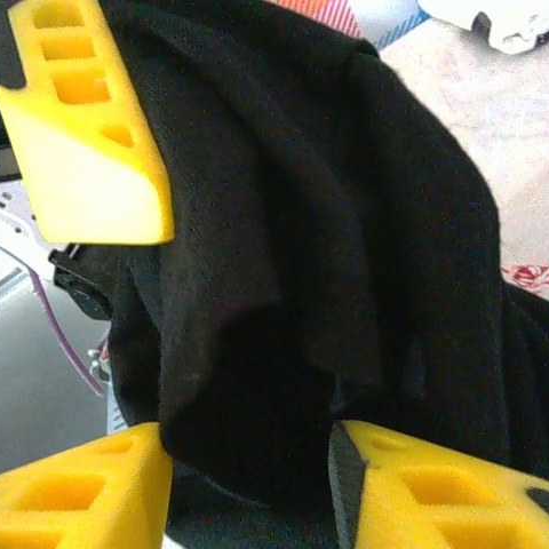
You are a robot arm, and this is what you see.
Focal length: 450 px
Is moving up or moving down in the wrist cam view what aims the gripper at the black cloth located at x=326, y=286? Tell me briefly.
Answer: Up.
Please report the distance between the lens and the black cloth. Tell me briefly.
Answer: 0.081 m or so.
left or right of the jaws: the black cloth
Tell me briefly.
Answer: Should be right.
